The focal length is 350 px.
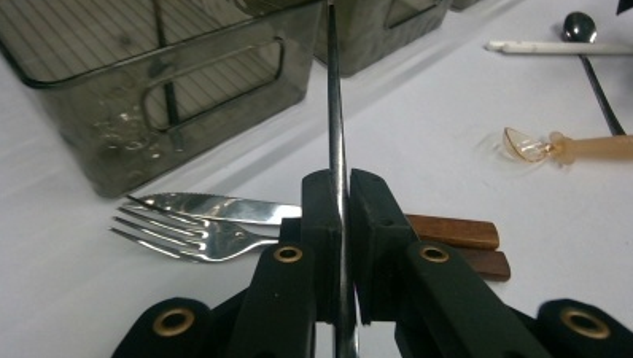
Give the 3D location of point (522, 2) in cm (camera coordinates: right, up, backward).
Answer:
(24.0, 20.6, -40.4)

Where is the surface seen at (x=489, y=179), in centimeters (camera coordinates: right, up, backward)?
(11.6, 0.0, -23.5)

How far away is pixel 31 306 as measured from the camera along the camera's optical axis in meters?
0.149

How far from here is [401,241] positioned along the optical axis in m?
0.077

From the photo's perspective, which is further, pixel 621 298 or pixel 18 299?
pixel 621 298

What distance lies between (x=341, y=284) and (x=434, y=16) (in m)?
0.307

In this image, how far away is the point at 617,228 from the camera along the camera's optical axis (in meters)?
0.226

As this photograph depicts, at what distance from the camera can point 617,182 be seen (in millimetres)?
251

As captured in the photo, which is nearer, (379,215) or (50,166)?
(379,215)

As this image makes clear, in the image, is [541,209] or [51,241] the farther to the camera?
[541,209]

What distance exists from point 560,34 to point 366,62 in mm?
249

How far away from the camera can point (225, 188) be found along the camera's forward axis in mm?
200

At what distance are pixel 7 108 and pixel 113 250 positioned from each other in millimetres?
128

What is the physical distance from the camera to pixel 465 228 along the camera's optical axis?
0.194 metres

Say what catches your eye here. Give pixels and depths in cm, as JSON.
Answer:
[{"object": "fork", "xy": [186, 233], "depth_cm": 17.7}, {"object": "thin metal rod", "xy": [336, 105], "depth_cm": 11.9}, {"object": "knife", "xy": [218, 207], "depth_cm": 18.9}]

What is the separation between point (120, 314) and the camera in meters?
0.153

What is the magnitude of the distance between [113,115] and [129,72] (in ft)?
0.069

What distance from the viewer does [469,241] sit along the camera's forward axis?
190mm
